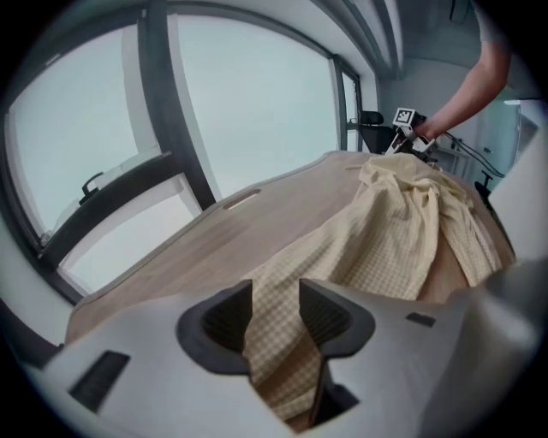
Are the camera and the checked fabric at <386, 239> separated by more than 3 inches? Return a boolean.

true

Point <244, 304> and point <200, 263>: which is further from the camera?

point <200, 263>

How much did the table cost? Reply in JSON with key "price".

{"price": "can't tell from the photo"}

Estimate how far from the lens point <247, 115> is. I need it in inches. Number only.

24

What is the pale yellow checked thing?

It is a piece of cloth.

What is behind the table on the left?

A window with dark frames

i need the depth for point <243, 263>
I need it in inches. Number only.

7

